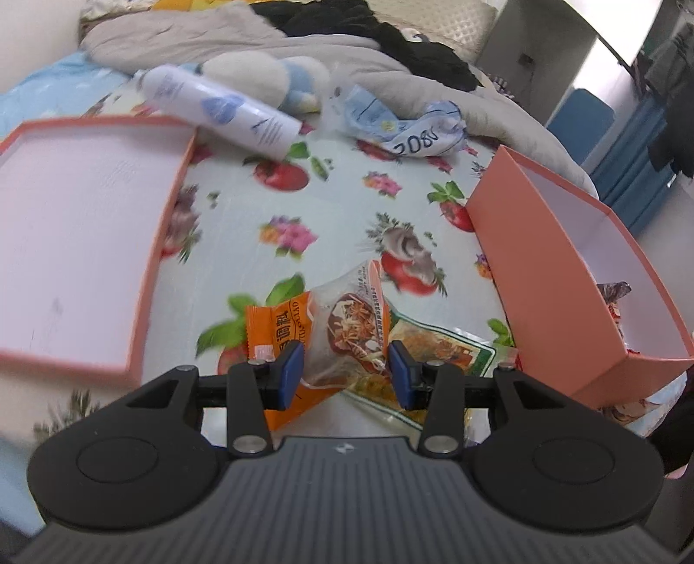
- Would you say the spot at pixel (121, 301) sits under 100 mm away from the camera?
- No
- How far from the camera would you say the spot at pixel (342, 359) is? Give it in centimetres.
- 14.2 cm
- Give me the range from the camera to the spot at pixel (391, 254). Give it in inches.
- 13.8 in
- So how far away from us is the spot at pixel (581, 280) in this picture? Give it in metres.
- 0.238 m
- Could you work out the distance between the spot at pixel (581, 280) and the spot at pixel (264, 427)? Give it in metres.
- 0.290 m
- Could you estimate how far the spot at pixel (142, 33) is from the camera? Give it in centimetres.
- 56.4 cm
